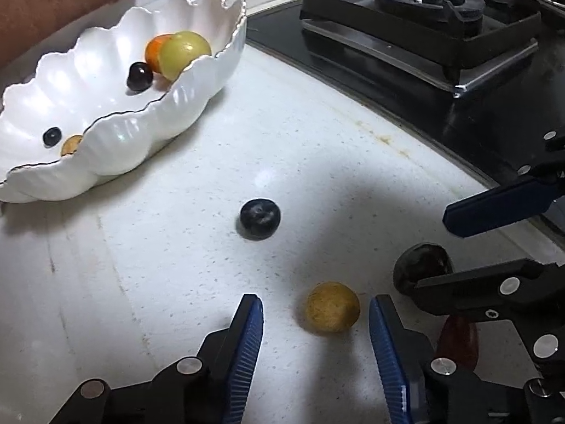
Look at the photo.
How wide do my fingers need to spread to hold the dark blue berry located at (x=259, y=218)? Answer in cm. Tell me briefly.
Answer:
Approximately 2.3 cm.
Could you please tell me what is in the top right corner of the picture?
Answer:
A black gas stove
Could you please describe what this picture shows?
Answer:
Black robotic gripper fingers are positioned around a small round yellow-brown item on a white countertop, with other small dark and red items nearby, a scalloped white dish holding more round items, and a black stove in the background.
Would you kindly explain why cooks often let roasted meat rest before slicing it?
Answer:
Resting helps the meat keep more of its juices when it is cut.
